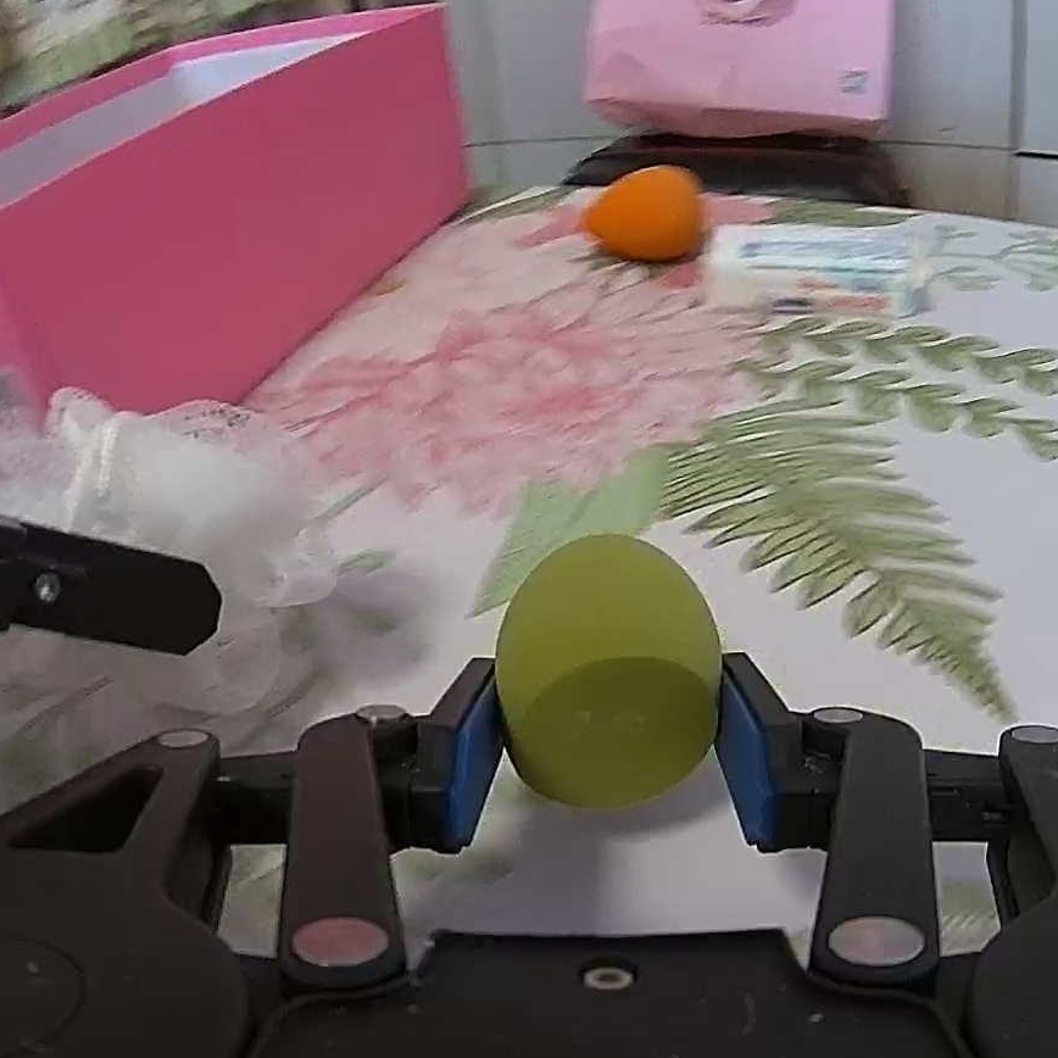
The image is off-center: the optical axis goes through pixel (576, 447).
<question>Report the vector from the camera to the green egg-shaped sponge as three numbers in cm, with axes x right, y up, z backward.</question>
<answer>(0.0, -2.3, -12.5)</answer>
